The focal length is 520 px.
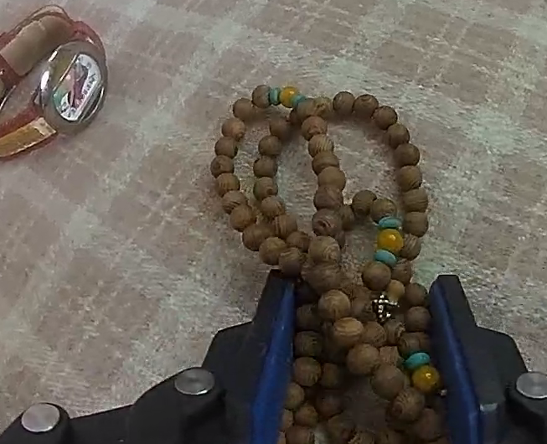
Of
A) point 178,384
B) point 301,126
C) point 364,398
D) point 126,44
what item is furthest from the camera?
point 126,44

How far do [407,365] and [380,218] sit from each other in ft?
0.125

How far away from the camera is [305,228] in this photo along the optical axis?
133mm

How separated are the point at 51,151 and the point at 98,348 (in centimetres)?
7.3

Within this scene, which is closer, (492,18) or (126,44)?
(492,18)

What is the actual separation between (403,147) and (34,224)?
0.119 meters

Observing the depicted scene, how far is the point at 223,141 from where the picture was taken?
145 millimetres

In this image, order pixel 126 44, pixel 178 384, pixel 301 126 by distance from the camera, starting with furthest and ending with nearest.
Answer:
1. pixel 126 44
2. pixel 301 126
3. pixel 178 384

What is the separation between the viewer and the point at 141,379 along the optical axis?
128 mm

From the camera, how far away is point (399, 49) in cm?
14.8

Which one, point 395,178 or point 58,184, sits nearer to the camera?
point 395,178

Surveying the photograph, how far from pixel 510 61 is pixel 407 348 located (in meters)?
0.091

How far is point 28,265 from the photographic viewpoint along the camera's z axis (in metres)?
0.153

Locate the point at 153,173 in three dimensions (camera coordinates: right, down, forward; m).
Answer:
(-0.036, -0.014, 0.153)

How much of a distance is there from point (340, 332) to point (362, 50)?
89 millimetres

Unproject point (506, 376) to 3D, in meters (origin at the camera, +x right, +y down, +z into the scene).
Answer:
(0.038, 0.027, 0.078)

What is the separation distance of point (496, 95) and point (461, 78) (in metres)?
0.012

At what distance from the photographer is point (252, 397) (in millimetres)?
80

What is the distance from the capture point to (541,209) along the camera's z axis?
0.387ft

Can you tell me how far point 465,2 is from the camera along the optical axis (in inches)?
5.87

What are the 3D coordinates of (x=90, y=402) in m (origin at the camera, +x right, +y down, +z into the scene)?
(-0.051, 0.050, 0.130)

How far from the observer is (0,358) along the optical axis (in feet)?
0.468

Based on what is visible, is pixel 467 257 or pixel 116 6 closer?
pixel 467 257
